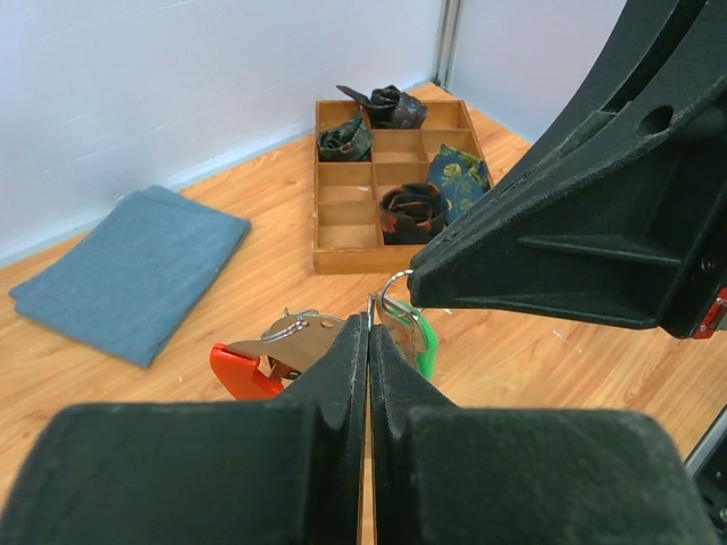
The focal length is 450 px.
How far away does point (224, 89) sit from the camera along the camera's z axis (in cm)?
65.8

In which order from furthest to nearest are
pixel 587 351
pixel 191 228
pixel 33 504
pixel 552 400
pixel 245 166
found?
pixel 245 166 → pixel 191 228 → pixel 587 351 → pixel 552 400 → pixel 33 504

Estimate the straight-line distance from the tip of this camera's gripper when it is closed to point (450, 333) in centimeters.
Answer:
40.8

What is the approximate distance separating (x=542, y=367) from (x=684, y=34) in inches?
17.55

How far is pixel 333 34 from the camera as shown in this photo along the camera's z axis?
71.9cm

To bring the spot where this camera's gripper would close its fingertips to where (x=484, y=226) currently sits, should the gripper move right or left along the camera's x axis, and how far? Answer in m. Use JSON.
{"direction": "right", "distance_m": 0.034}

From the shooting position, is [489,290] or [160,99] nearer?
[489,290]

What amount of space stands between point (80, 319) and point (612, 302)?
564mm

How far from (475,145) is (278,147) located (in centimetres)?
32.8

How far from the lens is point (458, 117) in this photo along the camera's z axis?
0.78 meters

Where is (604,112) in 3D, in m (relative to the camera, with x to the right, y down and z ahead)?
(0.068, -0.048, 0.128)

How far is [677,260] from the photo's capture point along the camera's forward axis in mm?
130

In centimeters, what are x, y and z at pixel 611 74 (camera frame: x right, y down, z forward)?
(7.3, -6.1, 13.2)

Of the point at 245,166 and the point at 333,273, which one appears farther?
the point at 245,166

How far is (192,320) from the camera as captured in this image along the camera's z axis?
541 millimetres

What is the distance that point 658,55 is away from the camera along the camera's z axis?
4.91 inches

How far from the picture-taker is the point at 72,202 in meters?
0.62

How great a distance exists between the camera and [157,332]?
1.675ft

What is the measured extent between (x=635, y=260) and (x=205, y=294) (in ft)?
1.71

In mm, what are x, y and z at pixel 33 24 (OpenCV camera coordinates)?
(-364, -272, 474)

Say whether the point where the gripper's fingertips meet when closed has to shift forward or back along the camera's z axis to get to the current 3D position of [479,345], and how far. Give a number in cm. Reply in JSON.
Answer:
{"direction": "forward", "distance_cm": 38.4}

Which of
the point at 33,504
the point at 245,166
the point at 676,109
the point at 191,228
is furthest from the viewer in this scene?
the point at 245,166

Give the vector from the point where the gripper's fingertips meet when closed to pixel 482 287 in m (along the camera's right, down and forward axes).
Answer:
(0.036, -0.015, -0.009)

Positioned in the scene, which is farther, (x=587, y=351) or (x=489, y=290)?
(x=587, y=351)

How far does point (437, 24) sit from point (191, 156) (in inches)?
20.94

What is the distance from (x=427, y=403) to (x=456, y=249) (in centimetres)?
6.2

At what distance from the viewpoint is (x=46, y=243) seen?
0.61m
